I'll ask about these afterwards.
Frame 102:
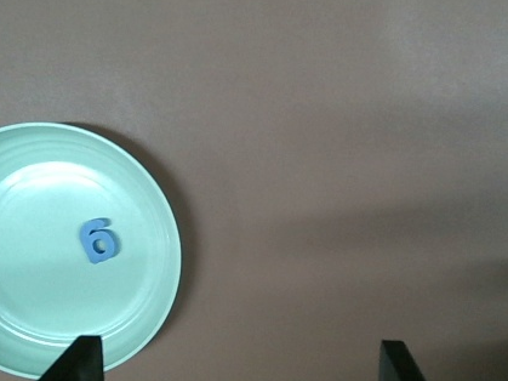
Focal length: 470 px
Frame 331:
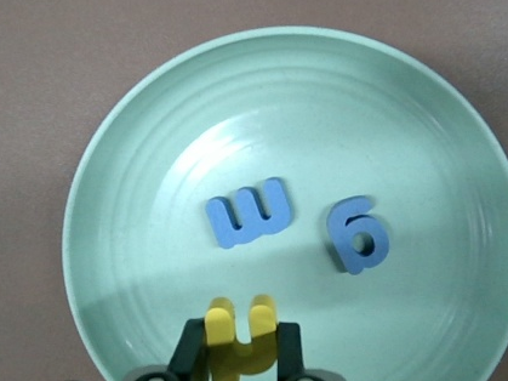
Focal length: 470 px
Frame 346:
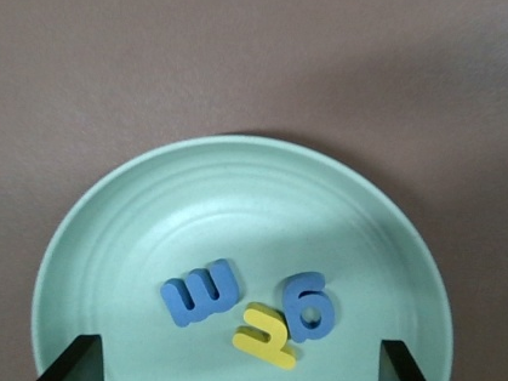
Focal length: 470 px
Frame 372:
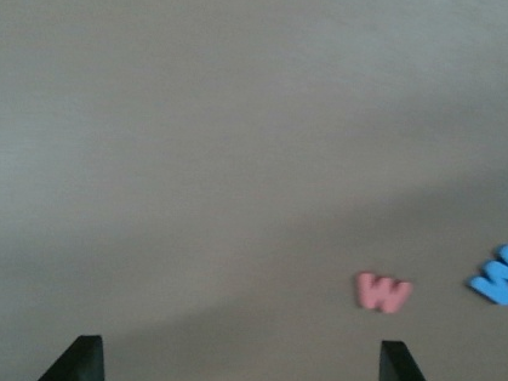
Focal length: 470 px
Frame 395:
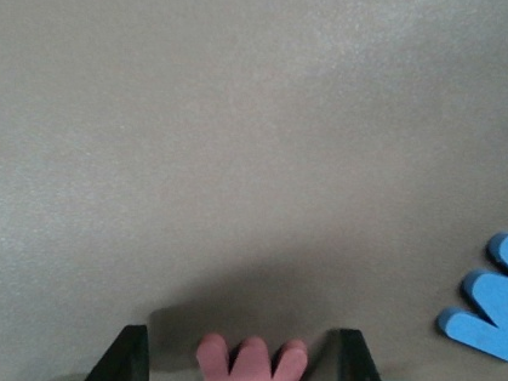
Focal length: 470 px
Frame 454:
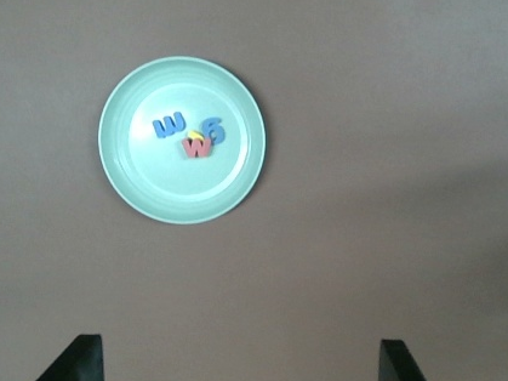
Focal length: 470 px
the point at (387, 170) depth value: 59 cm
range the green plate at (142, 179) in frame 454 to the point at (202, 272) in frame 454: 14 cm
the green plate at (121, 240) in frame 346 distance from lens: 24 cm
